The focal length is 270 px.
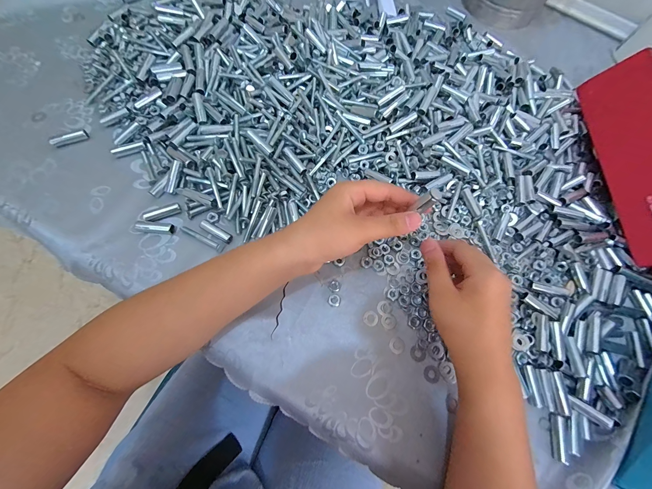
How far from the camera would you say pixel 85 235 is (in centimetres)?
31.0

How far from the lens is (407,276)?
1.056 ft

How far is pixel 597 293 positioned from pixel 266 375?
1.286 ft

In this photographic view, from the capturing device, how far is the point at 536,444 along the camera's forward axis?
273 mm

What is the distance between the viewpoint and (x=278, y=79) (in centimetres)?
37.2

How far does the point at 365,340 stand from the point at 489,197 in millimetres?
250

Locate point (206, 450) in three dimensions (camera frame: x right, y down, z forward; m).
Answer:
(-0.167, 0.287, 0.383)

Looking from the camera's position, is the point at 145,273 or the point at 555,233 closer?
the point at 145,273

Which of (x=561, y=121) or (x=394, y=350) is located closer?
(x=394, y=350)

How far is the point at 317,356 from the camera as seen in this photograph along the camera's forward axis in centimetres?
28.4

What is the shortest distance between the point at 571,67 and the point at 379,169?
0.462 m

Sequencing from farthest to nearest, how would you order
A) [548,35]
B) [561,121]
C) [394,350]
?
[548,35] > [561,121] > [394,350]

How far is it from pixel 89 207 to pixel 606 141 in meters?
0.689

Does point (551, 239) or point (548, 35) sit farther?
point (548, 35)

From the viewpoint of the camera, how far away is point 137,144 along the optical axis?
353 mm

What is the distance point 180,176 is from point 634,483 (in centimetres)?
55.1

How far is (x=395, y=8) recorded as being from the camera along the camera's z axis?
47.9 centimetres

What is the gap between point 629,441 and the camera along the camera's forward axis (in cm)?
26.0

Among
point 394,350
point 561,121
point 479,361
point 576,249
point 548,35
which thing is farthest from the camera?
point 548,35

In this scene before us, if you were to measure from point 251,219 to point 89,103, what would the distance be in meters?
0.294

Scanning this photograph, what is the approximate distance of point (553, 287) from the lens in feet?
1.039

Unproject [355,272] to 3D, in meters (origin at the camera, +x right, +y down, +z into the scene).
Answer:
(0.035, 0.032, 0.320)

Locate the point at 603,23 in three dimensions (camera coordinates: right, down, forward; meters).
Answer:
(0.560, -0.446, 0.554)
